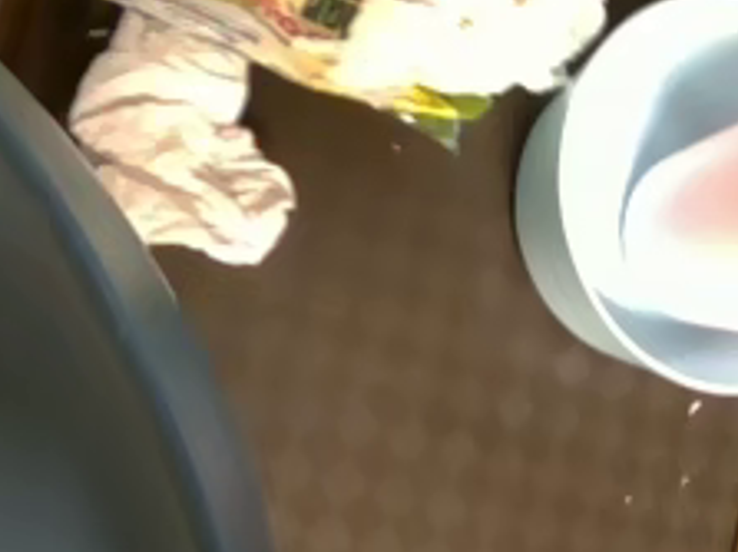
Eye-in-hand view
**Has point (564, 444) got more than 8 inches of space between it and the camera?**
Yes

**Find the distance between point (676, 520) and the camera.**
Estimated at 15 inches.

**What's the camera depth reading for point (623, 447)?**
Roughly 14 inches.

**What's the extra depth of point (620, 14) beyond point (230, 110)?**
It's 3 inches deeper.

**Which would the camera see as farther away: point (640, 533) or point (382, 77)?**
That would be point (640, 533).

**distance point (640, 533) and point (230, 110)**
I get 8 inches.

